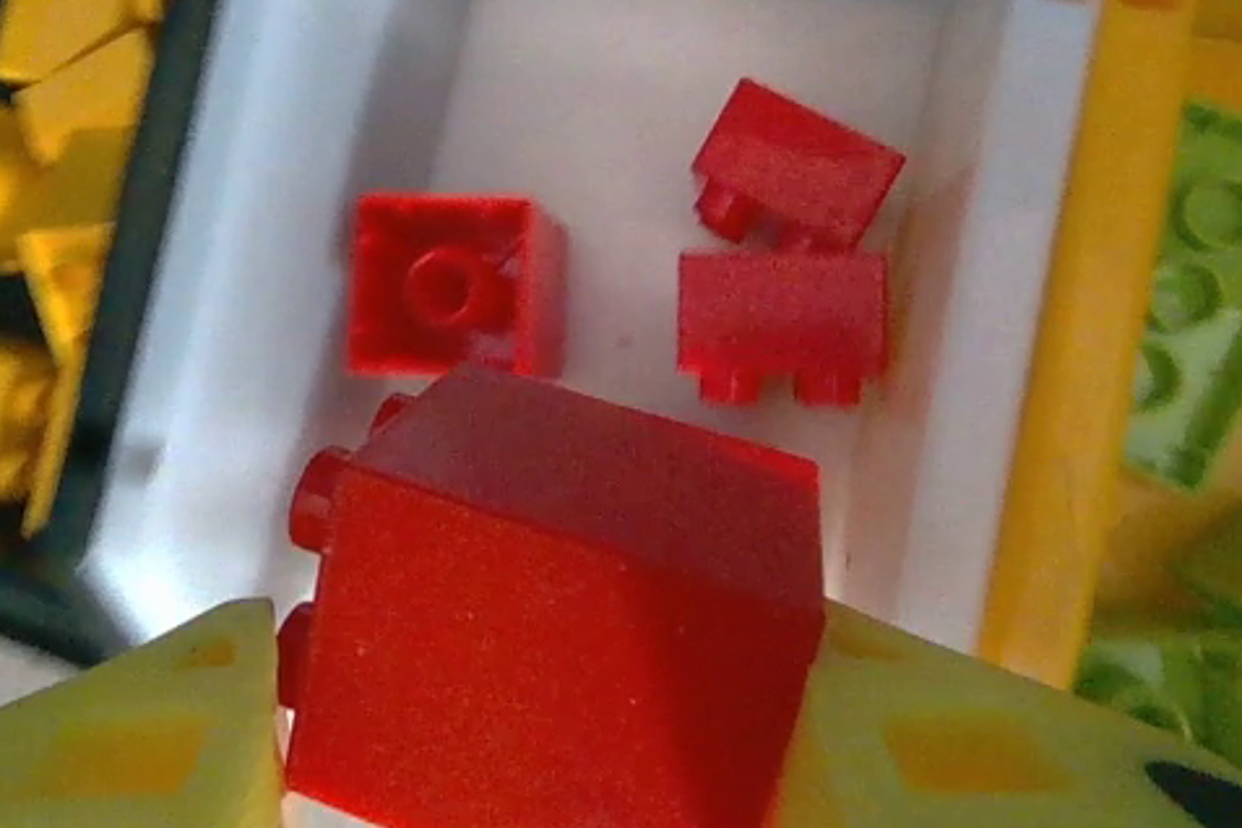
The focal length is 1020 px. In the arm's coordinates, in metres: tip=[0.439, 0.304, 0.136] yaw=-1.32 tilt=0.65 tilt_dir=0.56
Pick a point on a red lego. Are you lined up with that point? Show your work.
Red lego: at (548, 654)
Spot straight below the gripper: (529, 659)
Offset right in the picture ≈ 0.005 m
Offset up in the picture ≈ 0.003 m
Picture right, in the arm's axes = (cos(yaw), sin(yaw)) = (cos(-1.32), sin(-1.32)) = (0.248, -0.969)
Picture up, in the arm's axes = (-sin(yaw), cos(yaw)) = (0.969, 0.248)
Move = offset right × picture right + offset up × picture up = 0.005 × (0.248, -0.969) + 0.003 × (0.969, 0.248) = (0.004, -0.004) m
Goal = tip + move = (0.439, 0.304) + (0.004, -0.004) = (0.443, 0.300) m
Distance to move = √(0.004² + (-0.004)²) = 0.006 m
Lined up (within 0.02 m)? 0.006 < 0.02, so yes
